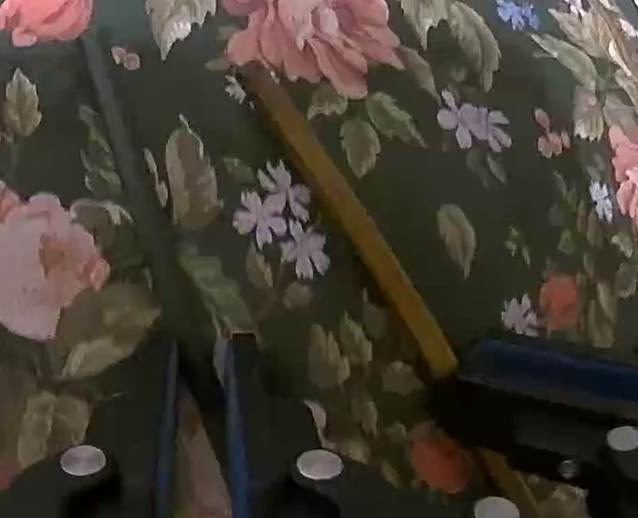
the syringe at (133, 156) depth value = not found
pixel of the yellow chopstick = (344, 215)
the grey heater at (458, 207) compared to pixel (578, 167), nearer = not in frame
